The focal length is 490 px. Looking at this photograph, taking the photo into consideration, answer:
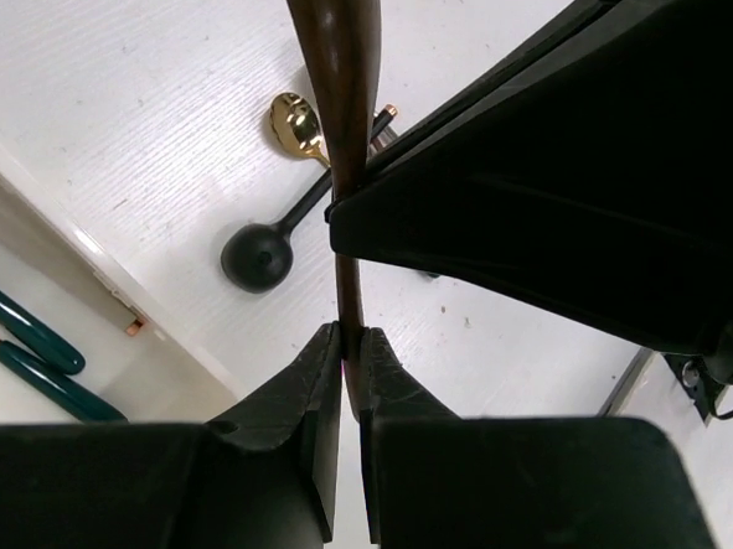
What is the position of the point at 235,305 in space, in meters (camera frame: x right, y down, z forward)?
(-0.090, 0.021, 0.333)

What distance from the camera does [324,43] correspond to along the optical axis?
0.296 ft

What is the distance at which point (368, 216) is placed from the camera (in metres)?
0.11

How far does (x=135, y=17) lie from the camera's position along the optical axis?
313mm

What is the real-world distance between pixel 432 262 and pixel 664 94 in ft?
0.17

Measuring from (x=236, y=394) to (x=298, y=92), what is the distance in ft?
0.74

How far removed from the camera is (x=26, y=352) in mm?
271

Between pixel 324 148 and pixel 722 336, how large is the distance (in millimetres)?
309

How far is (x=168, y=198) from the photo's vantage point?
12.49 inches

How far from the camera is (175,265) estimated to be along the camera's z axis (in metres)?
0.32

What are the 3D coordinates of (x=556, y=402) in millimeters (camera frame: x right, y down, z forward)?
(182, 123, 461)

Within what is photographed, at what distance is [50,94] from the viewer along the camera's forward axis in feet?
0.95

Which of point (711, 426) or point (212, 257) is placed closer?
point (212, 257)

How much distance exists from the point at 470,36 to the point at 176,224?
302 mm

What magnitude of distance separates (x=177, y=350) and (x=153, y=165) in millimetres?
120

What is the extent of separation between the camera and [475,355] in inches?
16.60

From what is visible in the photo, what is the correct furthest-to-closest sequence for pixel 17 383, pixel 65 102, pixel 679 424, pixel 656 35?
pixel 679 424 > pixel 65 102 > pixel 17 383 > pixel 656 35

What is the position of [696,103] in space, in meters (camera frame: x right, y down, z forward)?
(0.049, -0.025, 0.071)

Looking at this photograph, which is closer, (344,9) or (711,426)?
(344,9)

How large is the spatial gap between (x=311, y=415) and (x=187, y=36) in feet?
1.07

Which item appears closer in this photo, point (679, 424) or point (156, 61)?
point (156, 61)

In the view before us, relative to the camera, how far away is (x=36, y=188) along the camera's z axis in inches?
8.28

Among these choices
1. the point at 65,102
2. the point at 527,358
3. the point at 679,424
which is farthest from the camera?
the point at 679,424
